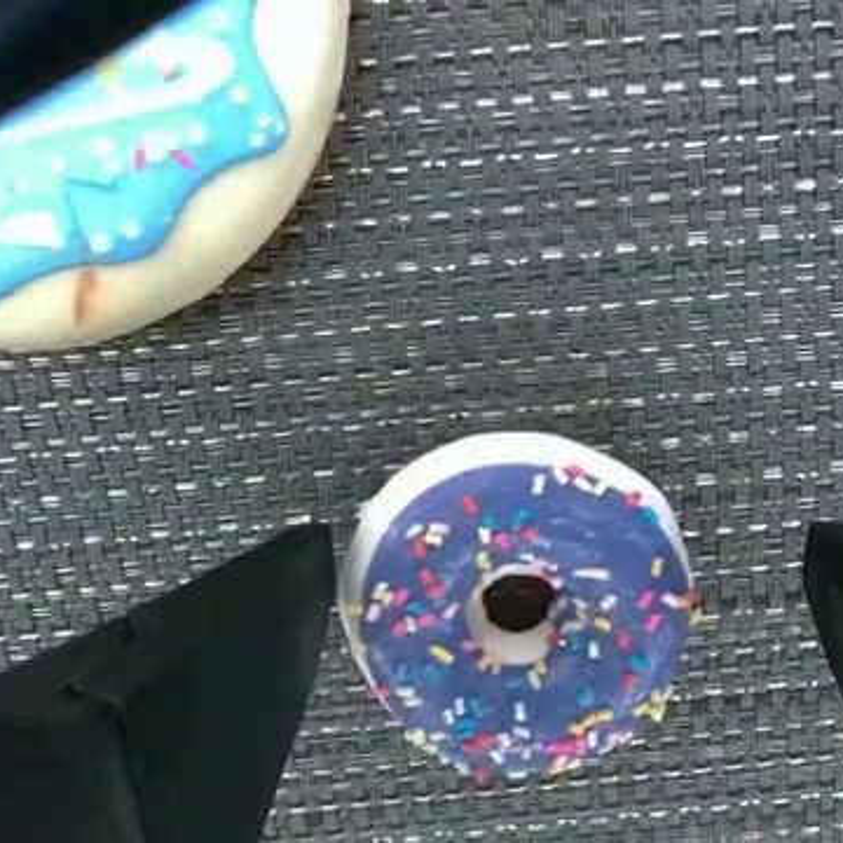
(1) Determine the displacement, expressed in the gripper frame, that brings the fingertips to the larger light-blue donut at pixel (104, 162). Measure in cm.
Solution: Travel 5.1cm left, 5.5cm up and 1.6cm back.
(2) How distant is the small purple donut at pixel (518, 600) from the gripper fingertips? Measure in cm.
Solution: Approximately 1.2cm.
